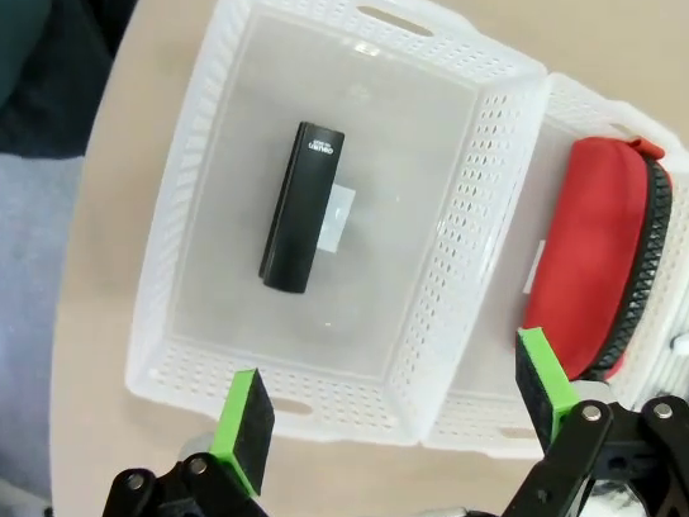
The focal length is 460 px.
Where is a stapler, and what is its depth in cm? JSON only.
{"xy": [302, 207], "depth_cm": 29.1}
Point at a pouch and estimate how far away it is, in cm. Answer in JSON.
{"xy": [592, 252], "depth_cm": 33.4}
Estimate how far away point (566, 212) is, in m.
0.359
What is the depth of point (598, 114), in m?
0.324
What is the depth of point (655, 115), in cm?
40.1
